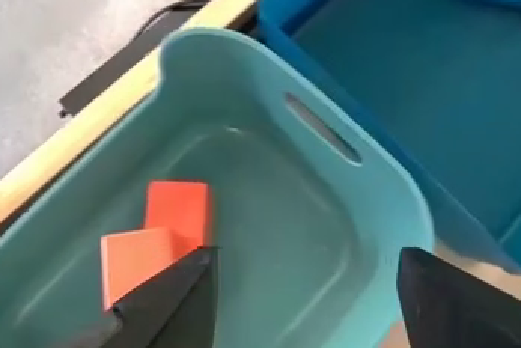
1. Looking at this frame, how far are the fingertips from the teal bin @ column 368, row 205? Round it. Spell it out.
thirteen centimetres
